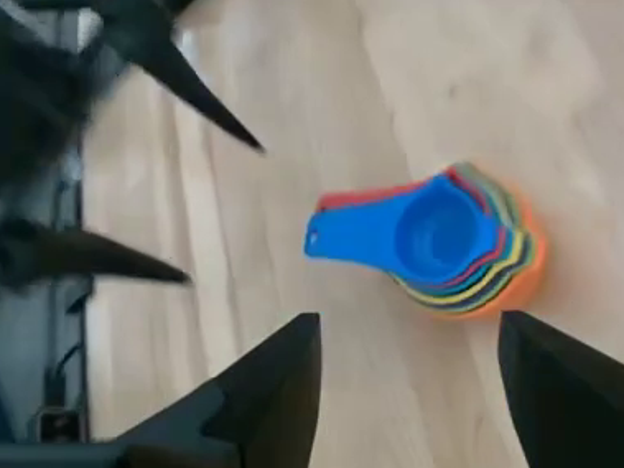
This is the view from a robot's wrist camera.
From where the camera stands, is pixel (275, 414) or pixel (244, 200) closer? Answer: Pixel (275, 414).
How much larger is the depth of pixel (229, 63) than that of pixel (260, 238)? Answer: 4 inches.
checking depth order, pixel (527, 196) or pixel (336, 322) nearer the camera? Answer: Pixel (527, 196).
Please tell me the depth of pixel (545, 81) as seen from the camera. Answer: 13 inches.
